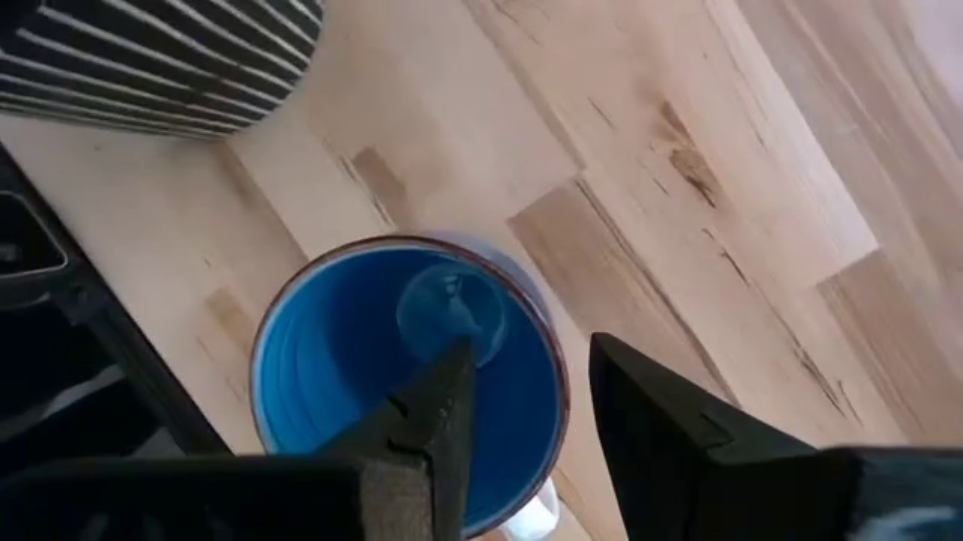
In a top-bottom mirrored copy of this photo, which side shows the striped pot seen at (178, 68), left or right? left
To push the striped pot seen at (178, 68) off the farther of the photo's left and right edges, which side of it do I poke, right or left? left
